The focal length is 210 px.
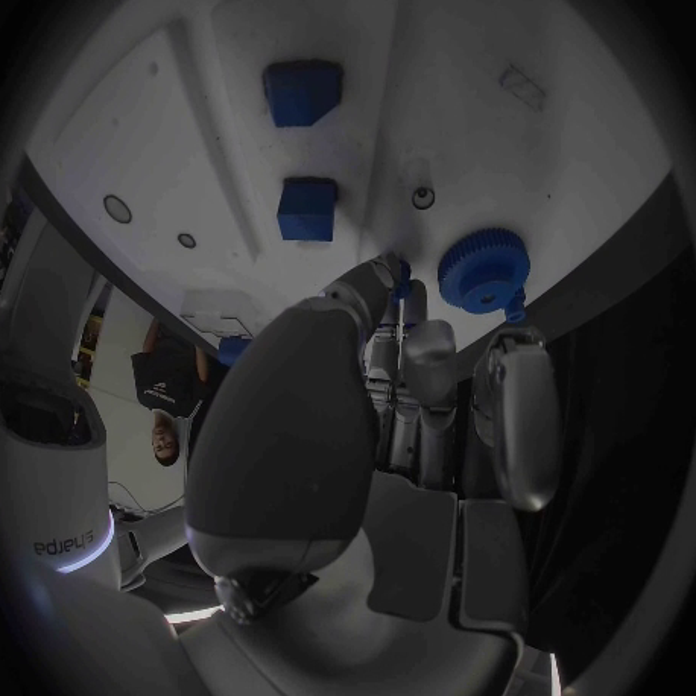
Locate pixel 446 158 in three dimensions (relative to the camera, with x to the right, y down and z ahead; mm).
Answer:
(40, -62, 64)

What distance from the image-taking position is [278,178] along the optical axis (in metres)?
0.071

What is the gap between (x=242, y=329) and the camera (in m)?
0.183

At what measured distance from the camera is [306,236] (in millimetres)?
78

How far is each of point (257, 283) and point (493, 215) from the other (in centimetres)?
16.6

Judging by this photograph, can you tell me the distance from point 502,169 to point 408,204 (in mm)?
47

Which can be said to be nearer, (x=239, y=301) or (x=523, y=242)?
(x=523, y=242)

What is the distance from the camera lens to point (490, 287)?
0.320ft

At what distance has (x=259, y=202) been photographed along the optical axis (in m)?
0.081

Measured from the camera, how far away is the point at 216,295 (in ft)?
0.529

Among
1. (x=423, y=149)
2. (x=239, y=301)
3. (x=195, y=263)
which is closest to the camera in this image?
(x=423, y=149)

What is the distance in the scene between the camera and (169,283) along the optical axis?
0.145m

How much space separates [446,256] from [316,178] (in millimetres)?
83

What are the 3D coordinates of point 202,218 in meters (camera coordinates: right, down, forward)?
(-0.078, -0.056, 0.084)

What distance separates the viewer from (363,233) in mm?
107

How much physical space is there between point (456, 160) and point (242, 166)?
0.094 m

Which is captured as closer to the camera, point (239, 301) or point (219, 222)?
point (219, 222)

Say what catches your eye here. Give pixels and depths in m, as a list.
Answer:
- board [208,166]: 0.061 m
- blue gear [482,268]: 0.095 m
